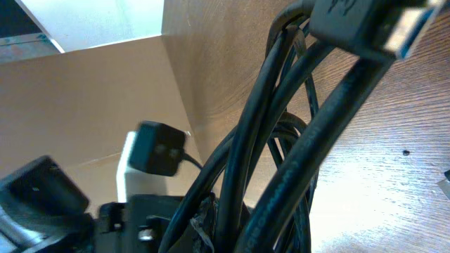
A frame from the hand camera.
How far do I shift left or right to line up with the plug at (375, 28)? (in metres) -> right: 0.033m
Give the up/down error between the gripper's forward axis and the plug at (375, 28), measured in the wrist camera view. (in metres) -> up: 0.070m
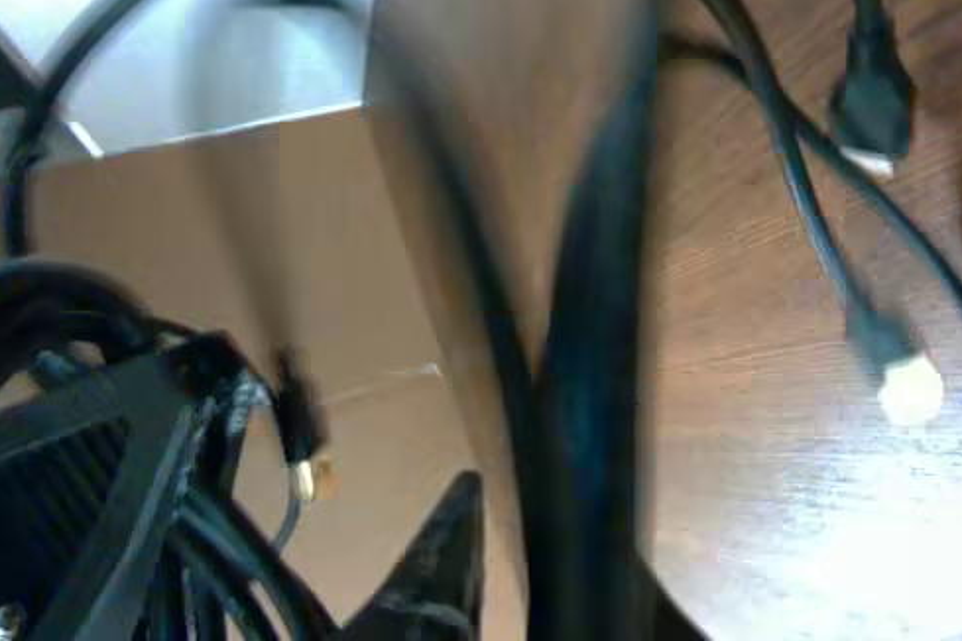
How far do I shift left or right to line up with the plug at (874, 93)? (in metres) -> right: 0.105m
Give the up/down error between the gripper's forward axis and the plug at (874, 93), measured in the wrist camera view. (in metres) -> up: 0.044m
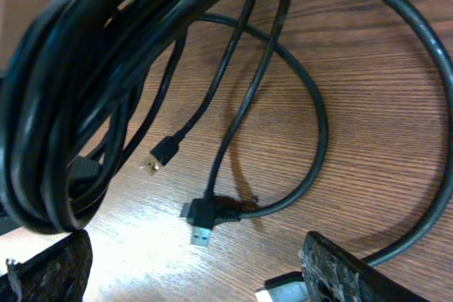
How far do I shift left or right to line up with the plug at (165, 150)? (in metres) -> left: 0.024m
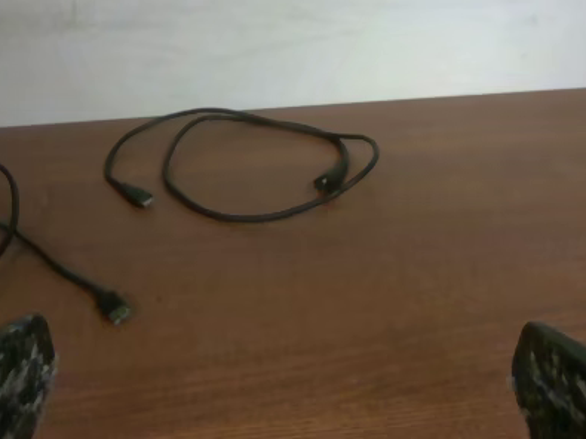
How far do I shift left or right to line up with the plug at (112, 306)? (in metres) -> left: 0.124m
